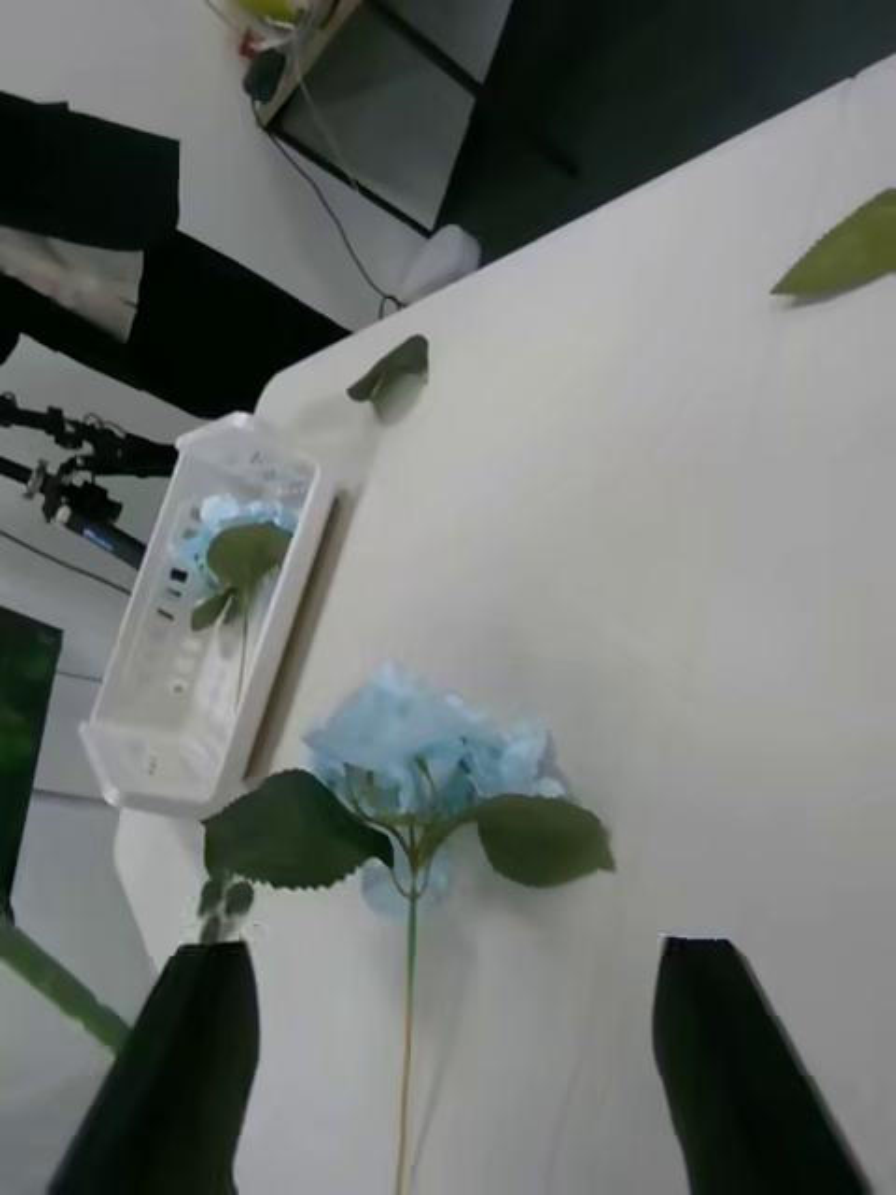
The distance from the camera to the broad leaf at (290,828) is 39 centimeters.
The width across the broad leaf at (290,828) works out to 9 centimeters.
As the crow flies, the green stem at (411,902) to the broad leaf at (290,828) is 8 centimeters.
